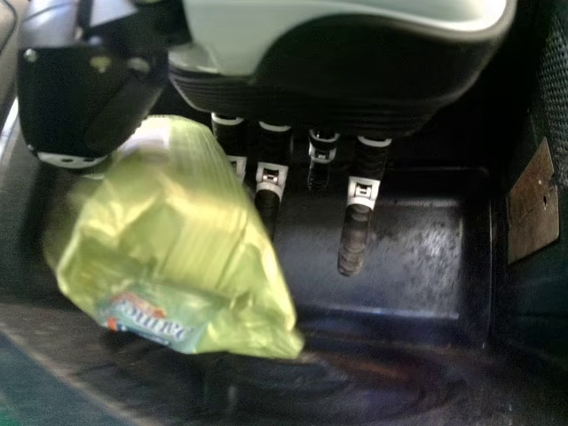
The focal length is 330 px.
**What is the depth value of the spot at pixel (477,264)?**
29.3 centimeters from the camera.

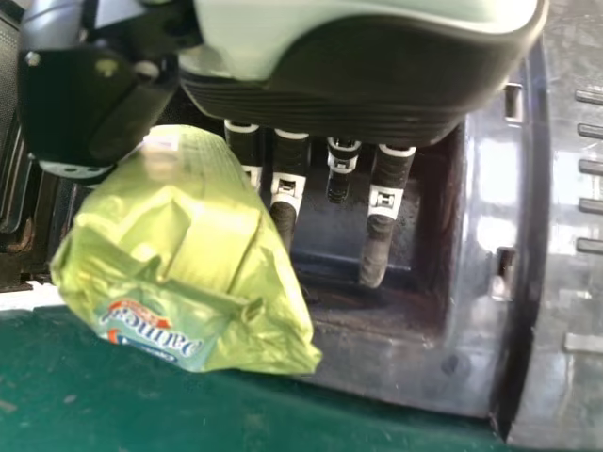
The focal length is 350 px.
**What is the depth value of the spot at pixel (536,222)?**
14.3 centimeters from the camera.

